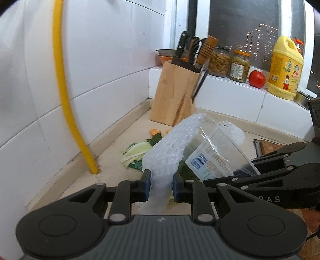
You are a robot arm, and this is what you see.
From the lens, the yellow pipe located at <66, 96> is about 23 centimetres away.
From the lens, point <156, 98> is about 46 centimetres away.
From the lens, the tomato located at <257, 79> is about 41 centimetres away.
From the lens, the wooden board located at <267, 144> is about 39 centimetres away.
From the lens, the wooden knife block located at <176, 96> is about 43 centimetres away.
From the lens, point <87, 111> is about 31 centimetres away.
